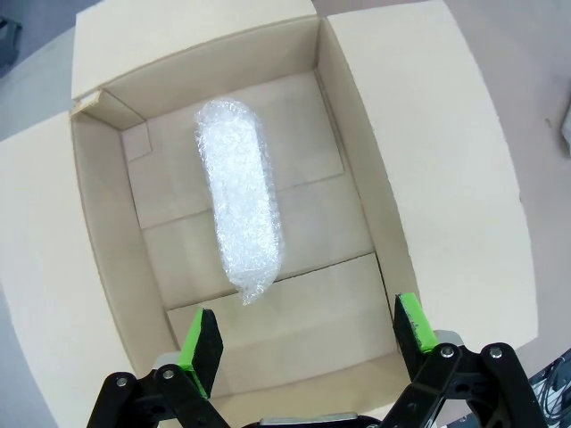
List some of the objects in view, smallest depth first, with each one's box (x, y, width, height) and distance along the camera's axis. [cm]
open cardboard box: [0, 0, 537, 427]; 23.7 cm
bubble wrapped package: [195, 99, 89, 205]; 26.3 cm

